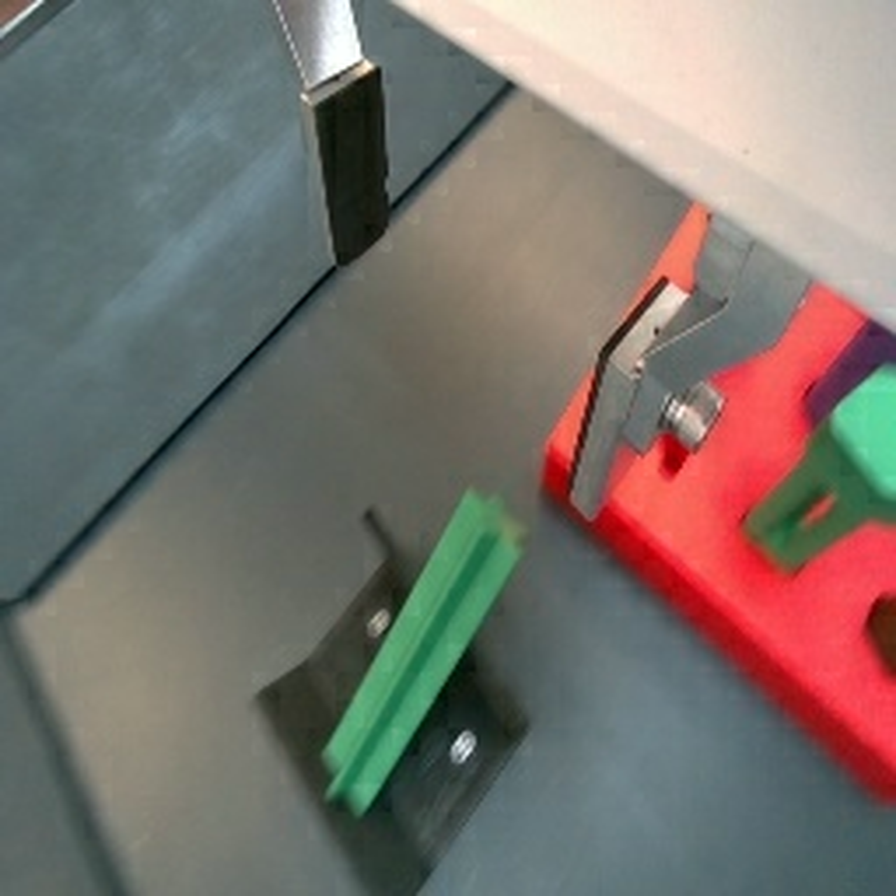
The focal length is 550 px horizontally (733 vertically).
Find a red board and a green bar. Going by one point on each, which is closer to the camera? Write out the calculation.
Red board: at (799, 635), depth ≈ 28.0 cm
Green bar: at (477, 551), depth ≈ 25.1 cm
Depths: 25.1 < 28.0
Answer: green bar
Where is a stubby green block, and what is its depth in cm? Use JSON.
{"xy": [845, 481], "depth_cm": 21.4}
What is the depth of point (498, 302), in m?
0.417
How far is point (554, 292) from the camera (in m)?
0.414
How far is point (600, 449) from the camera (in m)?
0.120
